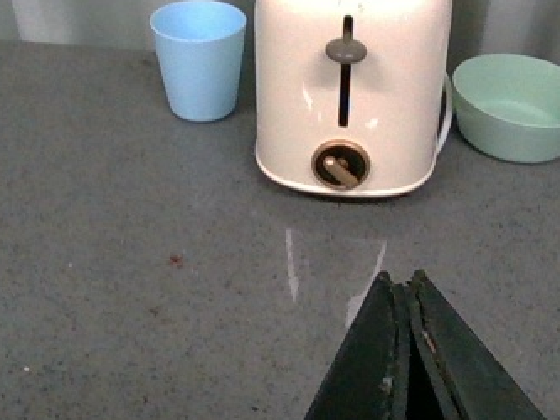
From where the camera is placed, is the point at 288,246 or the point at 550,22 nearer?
the point at 288,246

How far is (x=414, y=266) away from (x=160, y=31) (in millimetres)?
289

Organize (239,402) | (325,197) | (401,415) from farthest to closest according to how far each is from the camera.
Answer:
(325,197) > (239,402) > (401,415)

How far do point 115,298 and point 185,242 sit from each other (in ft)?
0.21

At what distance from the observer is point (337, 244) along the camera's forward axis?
467 millimetres

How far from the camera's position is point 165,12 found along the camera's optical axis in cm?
56.5

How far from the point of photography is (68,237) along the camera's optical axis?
1.556 ft

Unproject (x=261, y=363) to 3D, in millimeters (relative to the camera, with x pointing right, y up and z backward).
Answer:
(-10, -86, -388)

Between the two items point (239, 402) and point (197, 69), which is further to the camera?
point (197, 69)

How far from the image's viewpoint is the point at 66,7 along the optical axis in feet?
2.25

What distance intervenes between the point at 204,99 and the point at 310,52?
0.580 feet

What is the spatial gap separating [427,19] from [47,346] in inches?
11.63

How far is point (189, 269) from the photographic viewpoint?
44.7 centimetres

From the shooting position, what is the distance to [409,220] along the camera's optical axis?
0.49m

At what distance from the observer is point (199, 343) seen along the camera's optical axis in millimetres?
399

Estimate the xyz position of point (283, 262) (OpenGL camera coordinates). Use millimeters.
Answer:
(3, -35, -453)

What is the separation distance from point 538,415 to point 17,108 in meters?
0.62

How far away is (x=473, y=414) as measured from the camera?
0.228ft

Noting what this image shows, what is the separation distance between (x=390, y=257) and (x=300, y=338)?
0.09m

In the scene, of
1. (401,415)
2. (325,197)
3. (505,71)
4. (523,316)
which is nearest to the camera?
(401,415)

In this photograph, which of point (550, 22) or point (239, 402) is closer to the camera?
point (239, 402)

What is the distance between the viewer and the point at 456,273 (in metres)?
0.45

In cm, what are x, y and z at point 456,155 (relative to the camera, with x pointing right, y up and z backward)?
(14.9, 4.6, -55.4)
